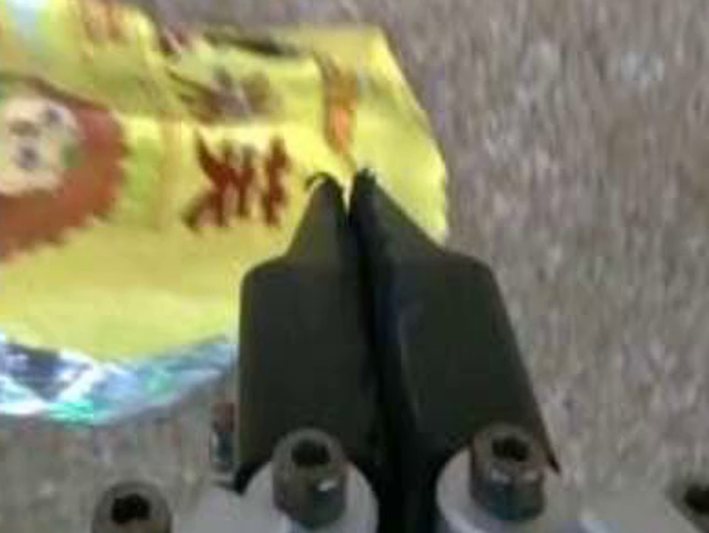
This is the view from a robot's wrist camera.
**Question:** What's the straight distance from the surface at <693, 66> over to the surface at <675, 268>? Give it in inches. Digits only.
**Answer:** 1.1

**Question:** What's the straight distance from the surface at <675, 48> over to the surface at <425, 76>? Give it in inches. Digits only.
**Answer:** 1.7

**Question:** What's the straight distance from the surface at <519, 478> over to the surface at <660, 336>? Give it in inches. Digits only.
**Answer:** 2.8

**Question:** Of the surface at <425, 76> and the surface at <519, 478>, which one is farther from the camera?
**Answer:** surface at <425, 76>

**Question:** I need to know: is the surface at <693, 66> over 5 inches from the camera? True or false?
**Answer:** True

